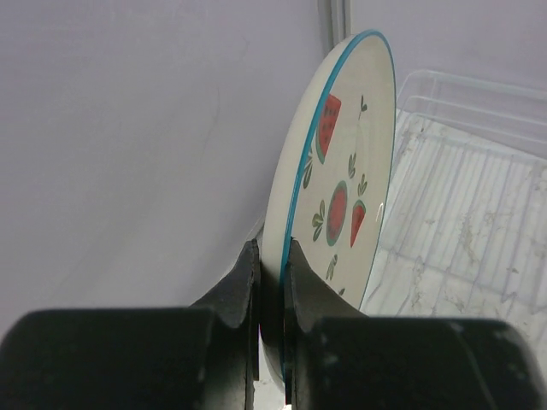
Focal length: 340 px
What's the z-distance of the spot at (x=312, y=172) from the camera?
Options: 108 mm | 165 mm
165 mm
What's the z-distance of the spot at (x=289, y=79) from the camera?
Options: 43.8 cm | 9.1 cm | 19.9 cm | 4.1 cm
43.8 cm
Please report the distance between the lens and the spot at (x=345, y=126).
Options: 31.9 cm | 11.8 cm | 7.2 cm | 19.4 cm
19.4 cm
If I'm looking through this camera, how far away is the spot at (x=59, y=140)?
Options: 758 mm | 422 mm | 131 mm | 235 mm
235 mm
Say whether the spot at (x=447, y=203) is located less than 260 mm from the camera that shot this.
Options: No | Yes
No
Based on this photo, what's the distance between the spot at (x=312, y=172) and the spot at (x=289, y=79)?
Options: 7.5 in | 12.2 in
12.2 in
